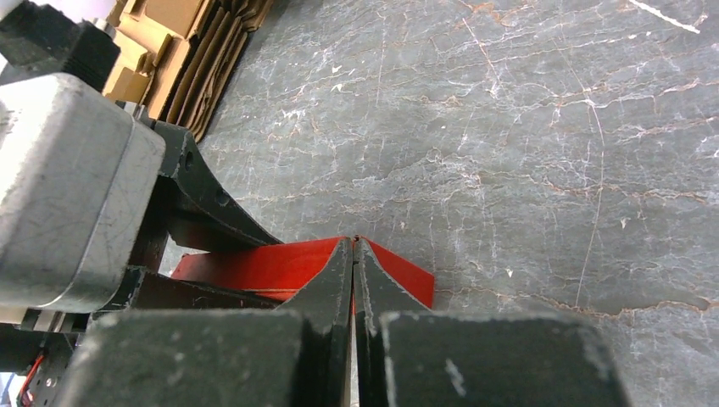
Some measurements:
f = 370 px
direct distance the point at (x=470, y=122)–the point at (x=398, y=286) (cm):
18
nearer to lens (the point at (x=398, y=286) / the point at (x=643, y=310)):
point at (x=398, y=286)
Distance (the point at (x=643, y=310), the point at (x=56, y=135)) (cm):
21
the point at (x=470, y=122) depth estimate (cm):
24
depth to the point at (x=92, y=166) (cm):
7
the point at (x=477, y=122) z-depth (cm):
24
